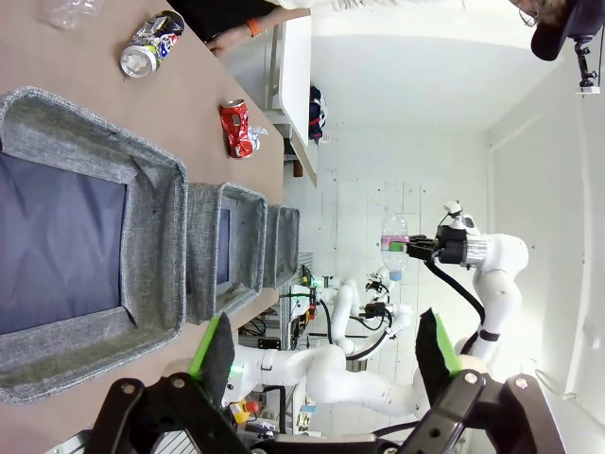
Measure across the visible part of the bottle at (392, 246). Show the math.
Real span ≈ 5.8 cm
Endpoints: (381, 246), (406, 246)
Span in pixels = 406 − 381 = 25 px
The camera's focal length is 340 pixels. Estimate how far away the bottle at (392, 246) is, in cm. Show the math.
Depth = focal length × real span ÷ span in pixels = 340 × 5.8 ÷ 25 = 78.9 cm
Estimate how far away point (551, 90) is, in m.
1.859
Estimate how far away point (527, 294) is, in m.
2.382
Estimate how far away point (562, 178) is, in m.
1.866
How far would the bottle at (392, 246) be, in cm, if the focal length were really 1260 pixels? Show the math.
Depth = focal length × real span ÷ span in pixels = 1260 × 5.8 ÷ 25 = 292.3 cm
